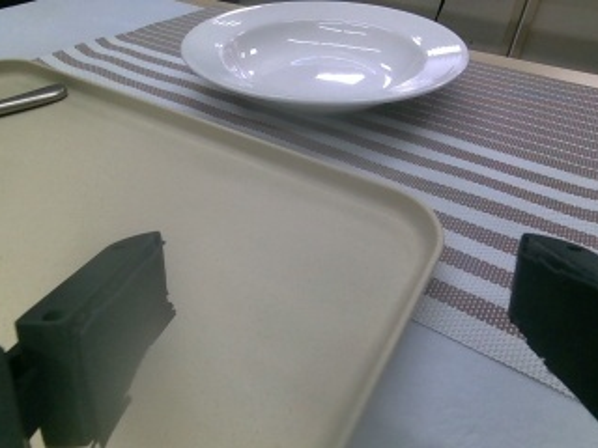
Operator: Pixel [569, 150] is how far from pixel [129, 105]? Give it in cm. Just the number.
Robot: 28.8
Operator: Guess how far pixel [221, 210] is from the lens. Give it in cm. Just the number.
Robot: 20.7
Operator: Camera-to-pixel [395, 77] range? Give it in cm. Just the number.
Robot: 30.9
